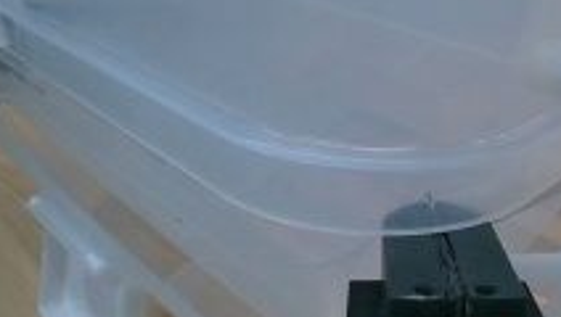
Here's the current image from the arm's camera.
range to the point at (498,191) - 10 cm.
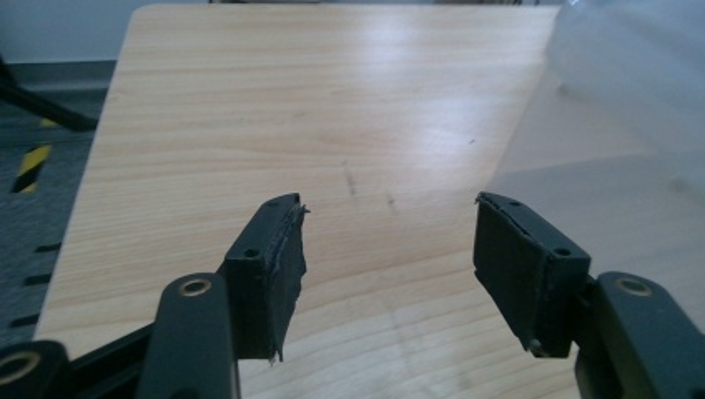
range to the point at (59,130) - 108 cm.
